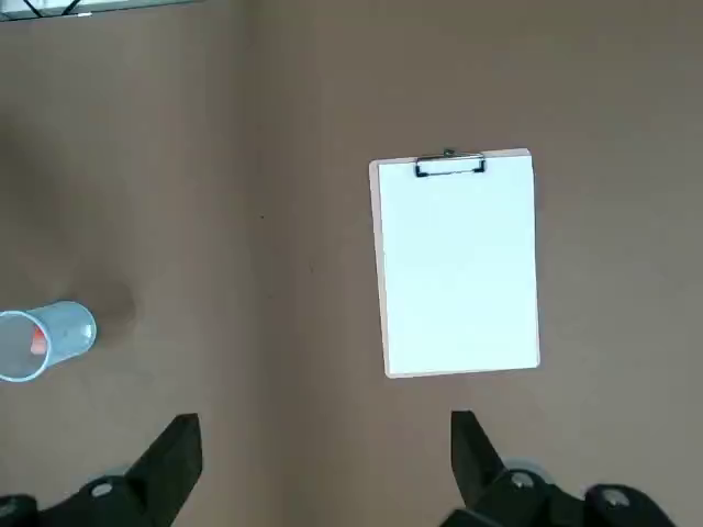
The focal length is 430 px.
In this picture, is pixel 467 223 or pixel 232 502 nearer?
pixel 467 223

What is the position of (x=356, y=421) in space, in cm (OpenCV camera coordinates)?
(0.5, 22.8, 62.0)

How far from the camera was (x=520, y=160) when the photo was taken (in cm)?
58.3

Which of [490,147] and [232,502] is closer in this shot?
[490,147]

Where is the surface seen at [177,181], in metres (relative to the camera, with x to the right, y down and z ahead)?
(-0.248, -0.118, 0.599)

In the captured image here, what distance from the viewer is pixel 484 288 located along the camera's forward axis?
600mm

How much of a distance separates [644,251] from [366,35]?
1.607ft

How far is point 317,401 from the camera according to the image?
619mm

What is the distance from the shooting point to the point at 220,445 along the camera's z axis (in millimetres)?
627

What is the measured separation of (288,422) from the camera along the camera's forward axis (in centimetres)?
62.2

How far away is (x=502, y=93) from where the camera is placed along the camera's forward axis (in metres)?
0.580

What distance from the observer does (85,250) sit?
1.998 ft

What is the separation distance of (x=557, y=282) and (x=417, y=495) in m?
0.372

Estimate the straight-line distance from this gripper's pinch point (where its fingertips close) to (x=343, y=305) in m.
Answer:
0.452

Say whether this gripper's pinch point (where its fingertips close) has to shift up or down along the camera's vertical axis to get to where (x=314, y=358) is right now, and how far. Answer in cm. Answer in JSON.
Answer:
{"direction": "down", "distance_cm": 8.0}

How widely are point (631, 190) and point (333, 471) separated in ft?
1.918

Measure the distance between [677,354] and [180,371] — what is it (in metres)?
0.716

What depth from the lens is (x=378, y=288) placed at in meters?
0.604

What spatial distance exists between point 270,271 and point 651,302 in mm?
542

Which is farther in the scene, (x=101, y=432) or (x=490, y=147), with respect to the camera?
(x=101, y=432)

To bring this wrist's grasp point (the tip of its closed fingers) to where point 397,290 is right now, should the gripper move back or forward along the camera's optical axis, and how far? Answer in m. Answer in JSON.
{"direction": "forward", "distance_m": 0.448}

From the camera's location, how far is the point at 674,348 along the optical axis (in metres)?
0.602

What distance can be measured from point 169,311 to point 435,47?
526 millimetres

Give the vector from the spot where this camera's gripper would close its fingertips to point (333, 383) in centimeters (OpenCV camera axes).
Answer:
(-2.0, 11.7, 46.1)

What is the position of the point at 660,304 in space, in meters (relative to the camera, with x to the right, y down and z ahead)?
(0.436, 0.056, 0.598)
